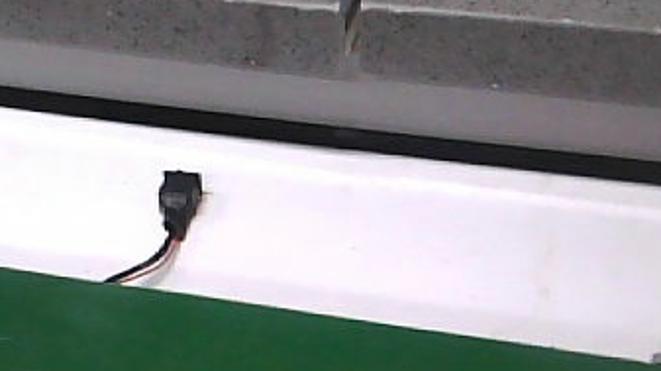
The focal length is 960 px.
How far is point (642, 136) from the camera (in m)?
0.489
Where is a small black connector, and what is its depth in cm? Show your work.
Location: (181, 187)
Edges: (180, 171), (180, 240)
Apparent size = 240 − 171 = 69 px
True size ≈ 3.7 cm
Distance = focal length × true size ÷ apparent size = 960 × 3.7 ÷ 69 = 51.5 cm
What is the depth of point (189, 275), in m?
0.487
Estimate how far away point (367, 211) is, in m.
0.505
